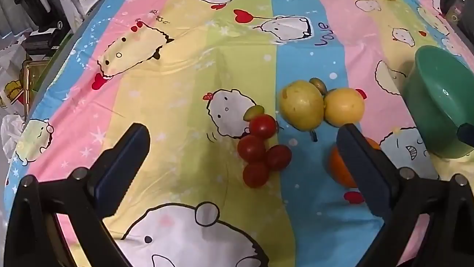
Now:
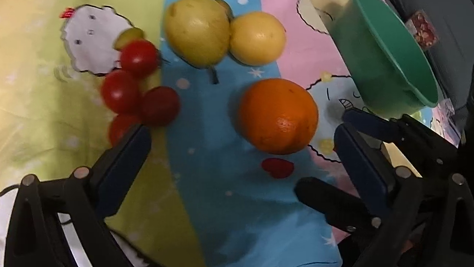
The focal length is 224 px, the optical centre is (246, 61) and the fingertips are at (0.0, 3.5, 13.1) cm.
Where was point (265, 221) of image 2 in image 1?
[341, 232]
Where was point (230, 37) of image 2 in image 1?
[324, 109]
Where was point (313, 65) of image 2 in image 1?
[386, 122]
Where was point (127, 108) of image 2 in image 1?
[256, 159]
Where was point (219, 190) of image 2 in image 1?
[313, 211]
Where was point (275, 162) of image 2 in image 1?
[352, 194]
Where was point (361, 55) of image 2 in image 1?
[423, 109]
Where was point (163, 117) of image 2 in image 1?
[279, 165]
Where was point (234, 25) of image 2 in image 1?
[327, 99]
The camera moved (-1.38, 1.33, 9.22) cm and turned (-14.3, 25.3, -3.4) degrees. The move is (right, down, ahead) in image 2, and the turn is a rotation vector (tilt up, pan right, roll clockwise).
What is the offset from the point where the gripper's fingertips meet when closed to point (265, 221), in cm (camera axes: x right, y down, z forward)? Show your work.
Same point in image 1: (341, 232)
Lens distortion: too large to triangulate
Depth: about 12.2 cm
Right of the camera: about 1.3 cm
Down from the camera: about 10.7 cm
Offset = (right, down, depth) - fingertips = (1.3, 10.7, 12.2) - (0.0, 3.5, 13.1) = (1.3, 7.2, -0.9) cm
Between the fingers? no
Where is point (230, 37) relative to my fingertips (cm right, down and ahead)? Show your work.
Same point in image 1: (324, 109)
Lens distortion: too large to triangulate
Depth: about 20.3 cm
Right of the camera = (x - centre x) * depth / focal length = (230 - 246) * 20.3 / 224 = -1.4 cm
Down from the camera = (y - centre y) * depth / focal length = (37 - 61) * 20.3 / 224 = -2.2 cm
Offset = (right, down, depth) - fingertips = (-1.4, -2.2, 20.3) - (0.0, 3.5, 13.1) = (-1.4, -5.7, 7.2) cm
Between the fingers? no
